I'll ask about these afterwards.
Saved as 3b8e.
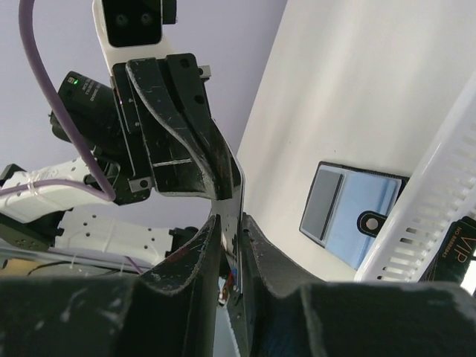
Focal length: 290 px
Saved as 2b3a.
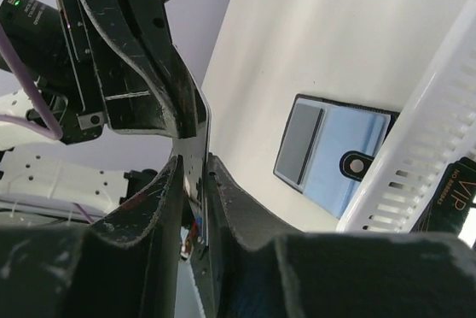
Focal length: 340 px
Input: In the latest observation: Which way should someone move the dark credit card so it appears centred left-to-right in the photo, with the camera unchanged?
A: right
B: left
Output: B: left
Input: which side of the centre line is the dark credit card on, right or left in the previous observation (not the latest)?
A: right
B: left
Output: A: right
